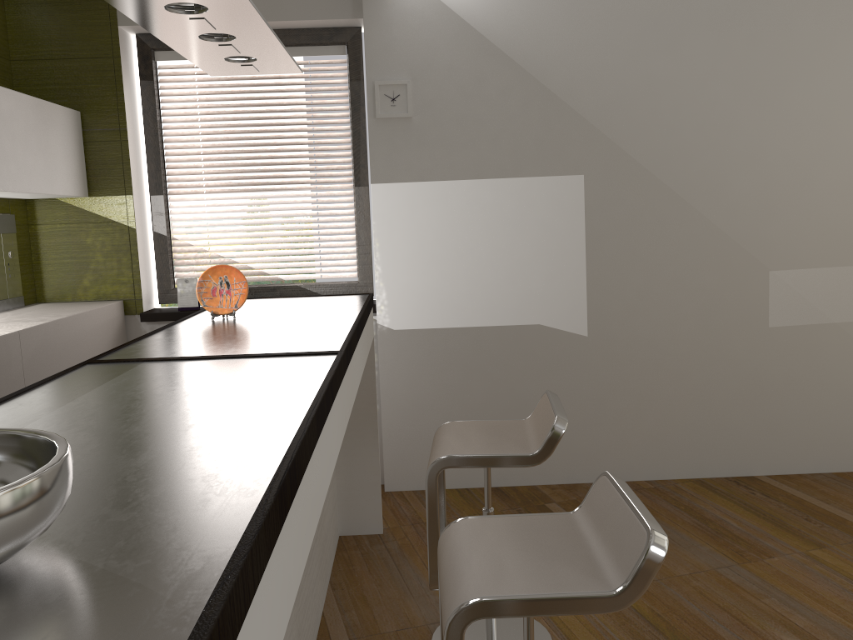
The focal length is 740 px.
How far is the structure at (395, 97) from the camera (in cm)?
370.9
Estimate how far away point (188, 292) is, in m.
3.931
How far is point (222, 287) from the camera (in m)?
2.618
